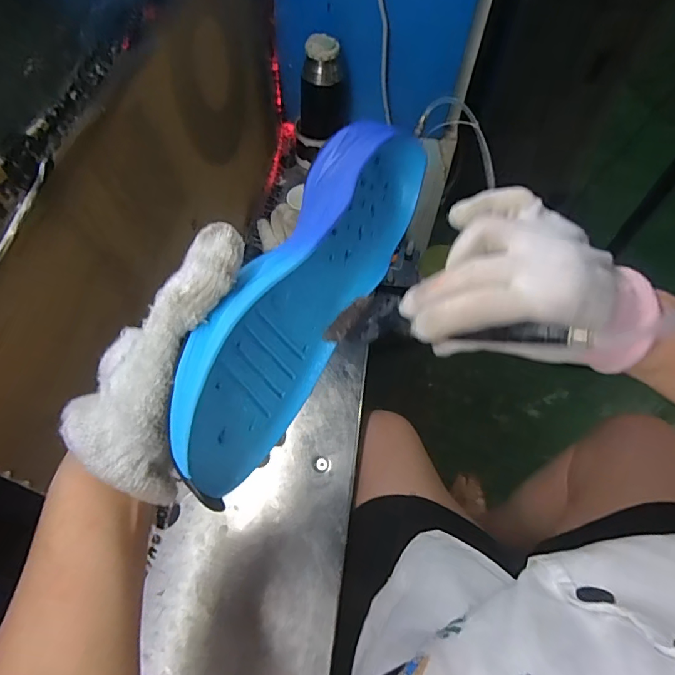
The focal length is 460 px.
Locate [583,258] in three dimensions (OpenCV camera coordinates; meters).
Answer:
(0.130, -0.042, 0.244)

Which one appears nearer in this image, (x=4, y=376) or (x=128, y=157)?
(x=4, y=376)

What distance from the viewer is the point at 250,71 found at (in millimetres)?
591

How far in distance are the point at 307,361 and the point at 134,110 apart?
270mm

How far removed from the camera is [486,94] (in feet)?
5.180

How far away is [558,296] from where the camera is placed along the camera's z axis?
0.760 feet

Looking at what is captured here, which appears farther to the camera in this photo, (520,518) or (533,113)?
(533,113)

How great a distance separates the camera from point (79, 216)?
1.046ft

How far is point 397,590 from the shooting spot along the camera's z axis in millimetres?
381

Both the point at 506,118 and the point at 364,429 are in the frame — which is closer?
the point at 364,429

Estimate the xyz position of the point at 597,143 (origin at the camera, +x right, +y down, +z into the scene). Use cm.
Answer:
(92.8, -69.3, 164.5)

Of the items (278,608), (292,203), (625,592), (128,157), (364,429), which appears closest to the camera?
(625,592)

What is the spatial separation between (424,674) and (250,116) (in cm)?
58.1

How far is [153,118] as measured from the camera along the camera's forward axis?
1.366ft

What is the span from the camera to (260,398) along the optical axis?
0.276 m

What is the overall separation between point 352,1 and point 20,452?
0.705m

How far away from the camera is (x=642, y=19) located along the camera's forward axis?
134.4cm

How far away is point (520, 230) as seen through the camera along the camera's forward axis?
0.253 meters

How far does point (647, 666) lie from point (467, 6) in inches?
31.93

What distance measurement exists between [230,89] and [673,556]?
56.9 cm

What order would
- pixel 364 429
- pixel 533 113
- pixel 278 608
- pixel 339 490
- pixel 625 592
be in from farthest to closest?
pixel 533 113 > pixel 364 429 > pixel 339 490 > pixel 278 608 > pixel 625 592

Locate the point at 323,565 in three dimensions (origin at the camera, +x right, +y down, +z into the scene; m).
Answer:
(-0.014, 0.230, 0.464)

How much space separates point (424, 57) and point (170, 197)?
0.524 meters
